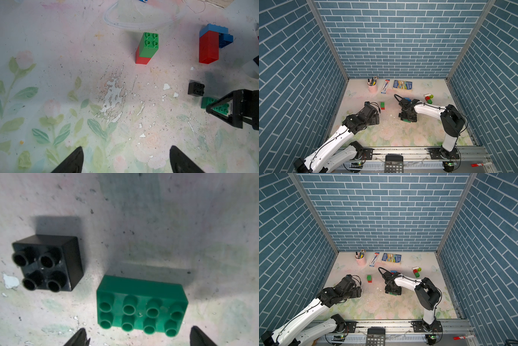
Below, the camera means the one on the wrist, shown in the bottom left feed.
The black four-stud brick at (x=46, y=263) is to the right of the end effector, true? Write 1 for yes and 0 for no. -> 0
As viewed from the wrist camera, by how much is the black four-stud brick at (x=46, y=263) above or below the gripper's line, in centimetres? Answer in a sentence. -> In the eye-in-hand camera, the up/down gap between the gripper's aim and the black four-stud brick at (x=46, y=263) is 5.0 centimeters up.
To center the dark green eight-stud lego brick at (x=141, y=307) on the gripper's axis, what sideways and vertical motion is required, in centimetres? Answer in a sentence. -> You point straight at the dark green eight-stud lego brick at (x=141, y=307) after moving 0.3 centimeters right and 1.8 centimeters up.
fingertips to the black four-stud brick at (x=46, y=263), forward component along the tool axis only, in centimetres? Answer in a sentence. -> Depth-wise, along the approach, the black four-stud brick at (x=46, y=263) lies in front of the fingers by 0.8 centimeters.
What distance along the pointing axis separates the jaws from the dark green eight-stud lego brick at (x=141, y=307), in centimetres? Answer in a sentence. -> The forward offset of the dark green eight-stud lego brick at (x=141, y=307) from the gripper's fingertips along the approach axis is 0.5 centimeters.
